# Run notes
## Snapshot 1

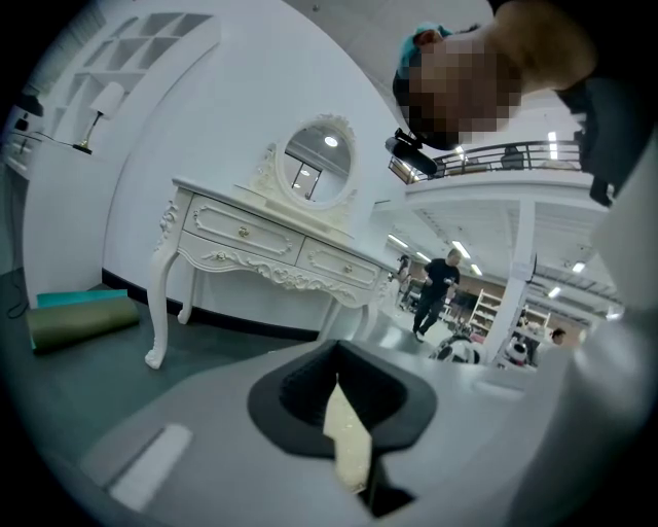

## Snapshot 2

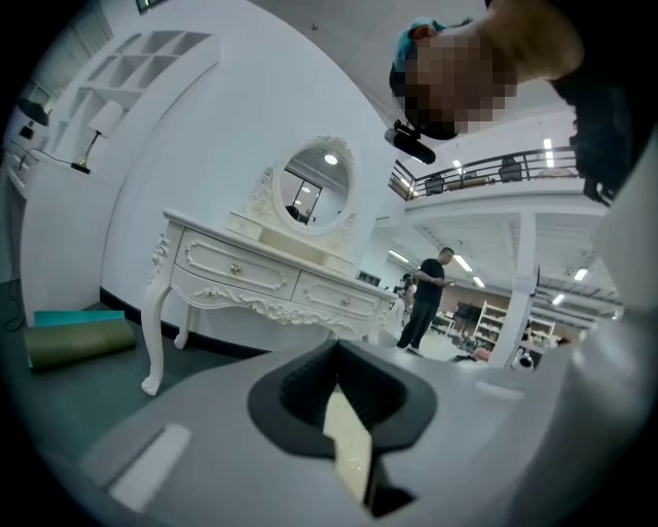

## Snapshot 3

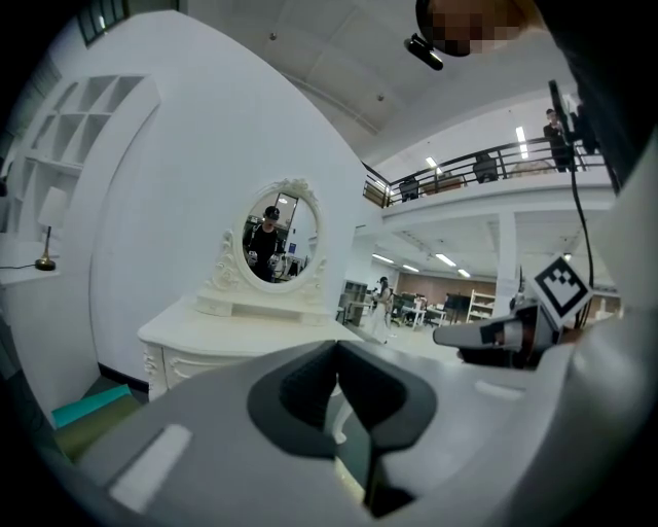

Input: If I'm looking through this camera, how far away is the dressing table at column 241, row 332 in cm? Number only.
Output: 55.6
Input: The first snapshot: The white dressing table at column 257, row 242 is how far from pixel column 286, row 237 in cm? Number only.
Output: 9.9
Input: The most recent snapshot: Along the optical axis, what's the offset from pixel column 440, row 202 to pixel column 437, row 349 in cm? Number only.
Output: 117.0
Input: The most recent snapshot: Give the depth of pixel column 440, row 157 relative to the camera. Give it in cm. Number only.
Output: 338.1
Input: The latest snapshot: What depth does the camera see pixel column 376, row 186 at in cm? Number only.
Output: 338.2
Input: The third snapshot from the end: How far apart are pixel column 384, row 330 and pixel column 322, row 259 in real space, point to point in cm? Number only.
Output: 196.9
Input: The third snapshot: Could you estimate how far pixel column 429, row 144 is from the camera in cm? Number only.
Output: 315.7
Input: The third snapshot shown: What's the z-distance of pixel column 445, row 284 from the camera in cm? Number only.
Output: 564.5
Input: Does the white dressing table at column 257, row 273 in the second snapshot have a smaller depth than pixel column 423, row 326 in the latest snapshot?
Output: yes
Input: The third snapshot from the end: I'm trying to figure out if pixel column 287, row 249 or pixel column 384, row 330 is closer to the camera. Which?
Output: pixel column 287, row 249
